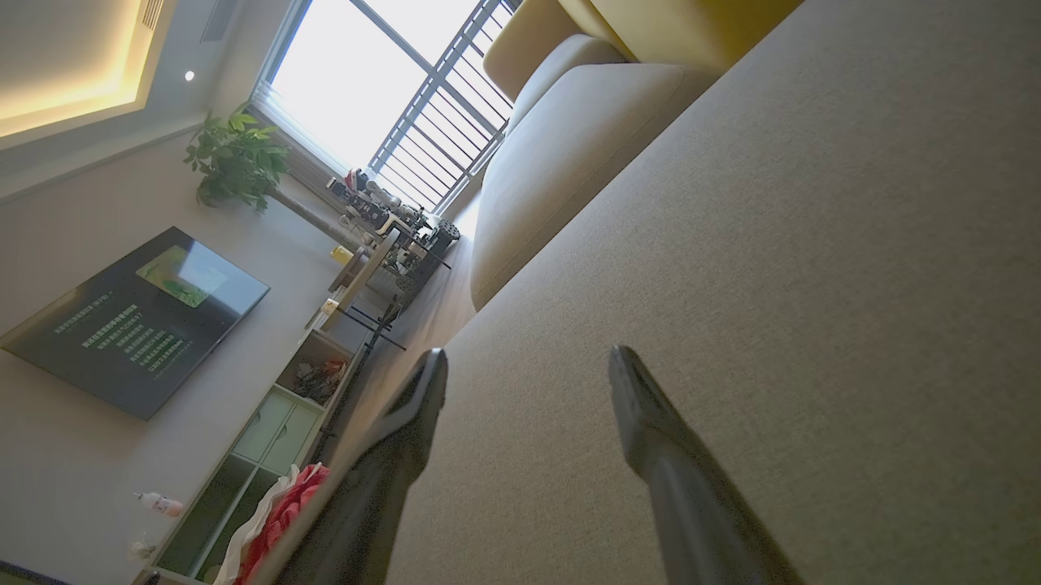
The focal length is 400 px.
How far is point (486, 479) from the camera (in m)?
0.29
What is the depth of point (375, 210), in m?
2.99
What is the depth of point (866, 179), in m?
0.19
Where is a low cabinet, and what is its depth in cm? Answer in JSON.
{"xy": [267, 439], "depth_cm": 207.9}
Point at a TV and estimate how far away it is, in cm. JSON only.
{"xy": [130, 324], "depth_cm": 220.4}
